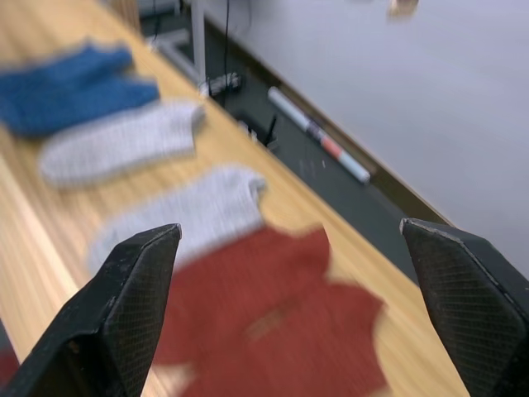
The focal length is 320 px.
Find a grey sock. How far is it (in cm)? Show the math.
Pixel: (91, 152)
Edges: (39, 167), (203, 118)
Span in the image = √((203 − 39)² + (167 − 118)²) = 171 px
Physical span ≈ 19.8 cm
Depth = focal length × physical span ÷ span in the image = 320 × 19.8 ÷ 171 = 37.1 cm
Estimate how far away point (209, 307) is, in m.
0.270
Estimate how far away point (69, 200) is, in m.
0.328
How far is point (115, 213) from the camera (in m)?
0.323
